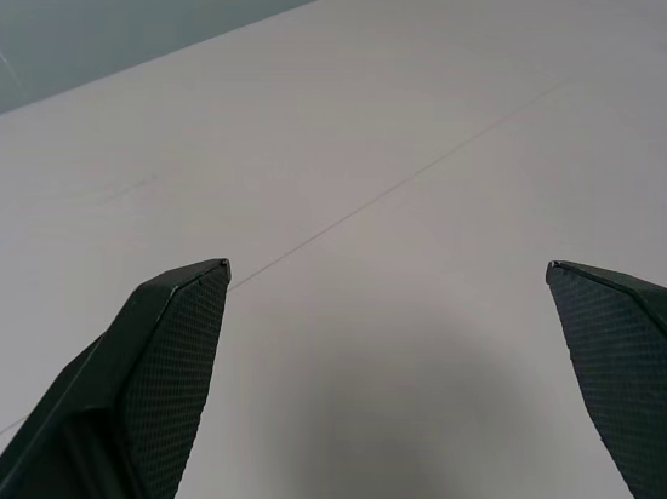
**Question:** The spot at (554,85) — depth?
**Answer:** around 45.1 cm

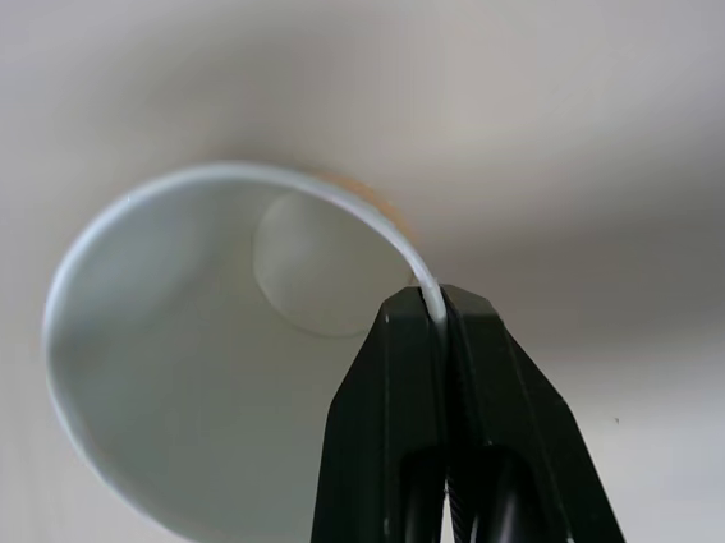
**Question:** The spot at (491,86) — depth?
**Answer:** around 18.6 cm

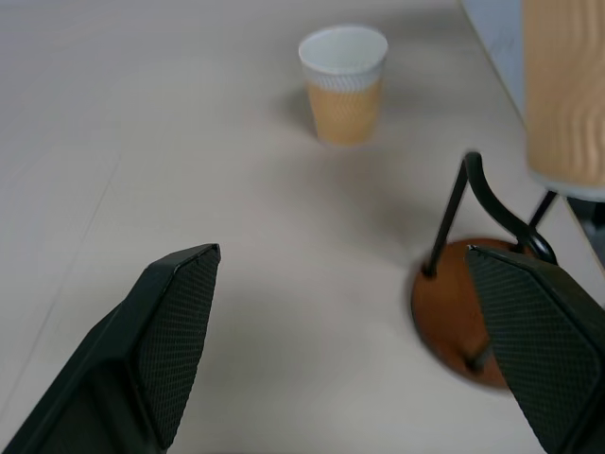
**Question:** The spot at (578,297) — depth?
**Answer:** around 6.9 cm

